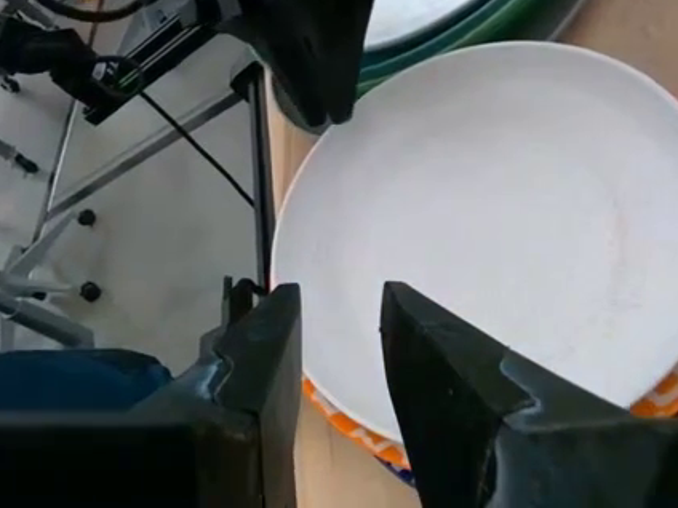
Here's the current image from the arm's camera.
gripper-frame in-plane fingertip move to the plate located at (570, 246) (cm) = right by 11, down by 3
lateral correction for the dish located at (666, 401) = right
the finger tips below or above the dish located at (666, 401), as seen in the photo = above
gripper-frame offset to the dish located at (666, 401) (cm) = right by 12, down by 6, forward by 5
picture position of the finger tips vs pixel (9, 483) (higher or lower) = higher
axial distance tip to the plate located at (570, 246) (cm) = 11
